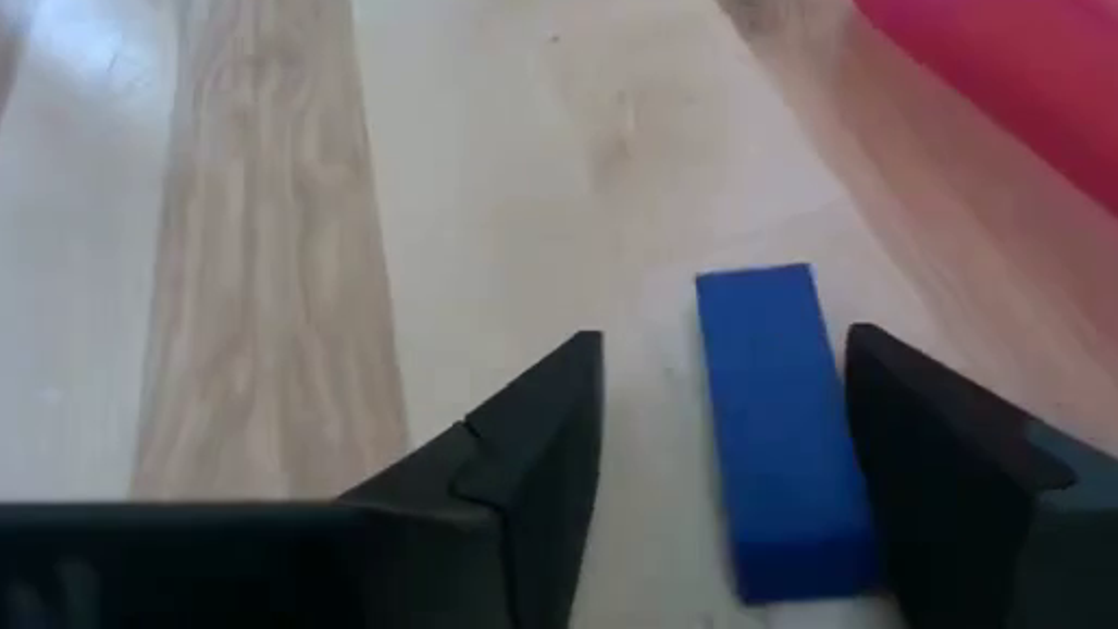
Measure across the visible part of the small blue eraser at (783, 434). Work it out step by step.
True span ≈ 1.7 cm
Edges: (716, 443), (847, 426)
Span in the image = √((847 − 716)² + (443 − 426)²) = 132 px
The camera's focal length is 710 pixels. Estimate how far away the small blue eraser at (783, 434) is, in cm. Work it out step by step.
Distance = focal length × true span / span in the image = 710 × 1.7 / 132 = 9.1 cm
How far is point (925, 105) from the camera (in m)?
0.132
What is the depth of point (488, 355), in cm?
11.5
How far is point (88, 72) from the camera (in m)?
0.172
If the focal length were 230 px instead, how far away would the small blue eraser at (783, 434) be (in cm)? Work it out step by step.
Distance = focal length × true span / span in the image = 230 × 1.7 / 132 = 3.0 cm
